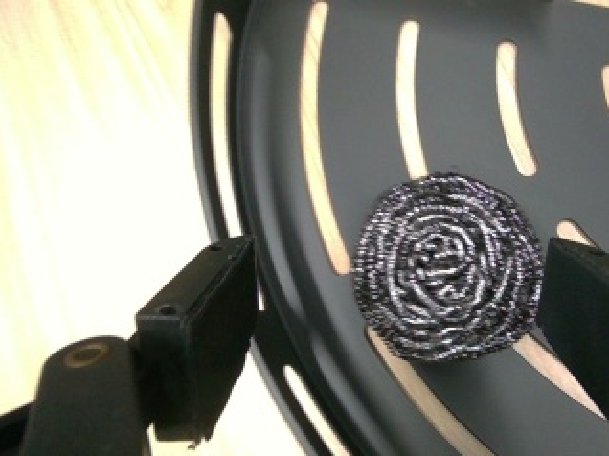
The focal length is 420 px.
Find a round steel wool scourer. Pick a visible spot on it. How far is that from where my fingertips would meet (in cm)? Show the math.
Where the fingertips would meet: at (390, 254), depth: about 11.2 cm
Round steel wool scourer: at (447, 261), depth: about 12.2 cm
Ahead = object depth - fingertip depth = 12.2 - 11.2 = 1.0 cm
Right of the fingertips: about 1.7 cm
Down from the fingertips: about 0.3 cm
Distance = sqrt(ahead^2 + right^2 + down^2) = sqrt(1.0^2 + 1.7^2 + 0.3^2) = 2.0 cm
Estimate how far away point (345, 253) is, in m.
0.16
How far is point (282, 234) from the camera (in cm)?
16.6
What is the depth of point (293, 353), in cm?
16.0
